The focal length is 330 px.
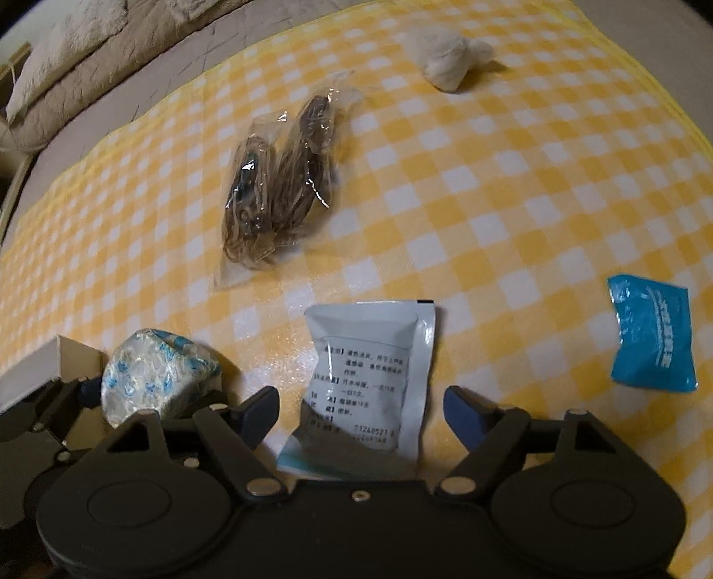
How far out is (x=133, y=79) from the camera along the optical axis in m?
0.405

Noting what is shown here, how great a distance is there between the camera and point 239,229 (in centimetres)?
20.7

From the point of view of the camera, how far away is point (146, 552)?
0.105 feet

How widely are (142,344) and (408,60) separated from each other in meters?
0.302

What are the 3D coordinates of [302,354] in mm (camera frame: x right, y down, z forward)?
(-35, 25, 181)

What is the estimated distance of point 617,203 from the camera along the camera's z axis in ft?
0.526

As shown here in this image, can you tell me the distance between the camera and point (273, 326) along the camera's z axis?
0.191m

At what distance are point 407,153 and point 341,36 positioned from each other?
205 millimetres

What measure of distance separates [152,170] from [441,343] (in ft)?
1.086

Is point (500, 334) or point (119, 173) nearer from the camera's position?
point (500, 334)

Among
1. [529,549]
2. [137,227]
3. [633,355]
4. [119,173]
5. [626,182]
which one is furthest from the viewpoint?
[119,173]

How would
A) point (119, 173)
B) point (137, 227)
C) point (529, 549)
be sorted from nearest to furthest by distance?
point (529, 549)
point (137, 227)
point (119, 173)

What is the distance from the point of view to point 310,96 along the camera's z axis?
244 mm

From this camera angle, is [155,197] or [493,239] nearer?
[493,239]

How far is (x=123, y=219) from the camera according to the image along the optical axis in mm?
269

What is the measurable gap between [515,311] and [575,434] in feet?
0.323

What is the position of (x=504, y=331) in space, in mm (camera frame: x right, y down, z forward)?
(71, 11, 158)

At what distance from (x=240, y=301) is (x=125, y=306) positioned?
0.133 meters

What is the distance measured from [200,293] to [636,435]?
0.947 ft

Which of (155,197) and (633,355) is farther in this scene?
(155,197)

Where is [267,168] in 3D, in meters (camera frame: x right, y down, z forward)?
(-0.071, -0.102, 0.217)

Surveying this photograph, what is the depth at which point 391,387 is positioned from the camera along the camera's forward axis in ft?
0.498

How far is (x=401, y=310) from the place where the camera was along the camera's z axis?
166 mm
